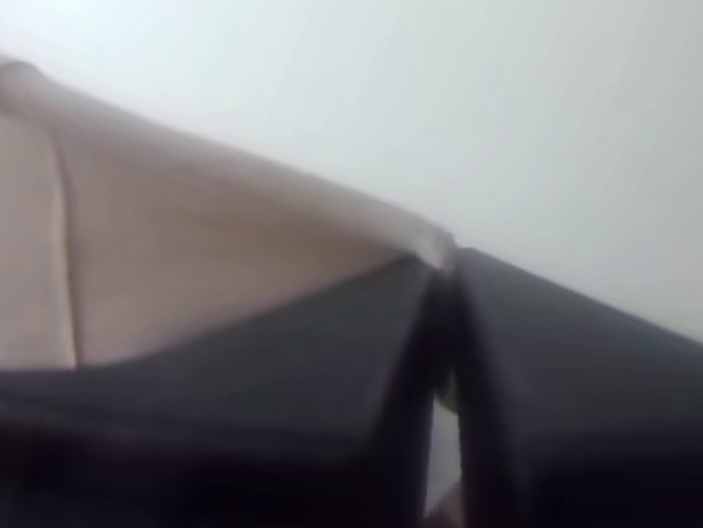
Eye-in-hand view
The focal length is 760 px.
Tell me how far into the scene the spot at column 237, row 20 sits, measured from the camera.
Approximately 0.739 metres
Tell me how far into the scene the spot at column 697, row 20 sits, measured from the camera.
Approximately 0.498 metres
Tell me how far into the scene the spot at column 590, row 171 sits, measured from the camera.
Approximately 0.591 metres
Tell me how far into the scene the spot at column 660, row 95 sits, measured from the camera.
Approximately 0.536 metres
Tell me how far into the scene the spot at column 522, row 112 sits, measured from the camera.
Approximately 0.607 metres
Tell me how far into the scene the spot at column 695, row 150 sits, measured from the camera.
Approximately 0.535 metres
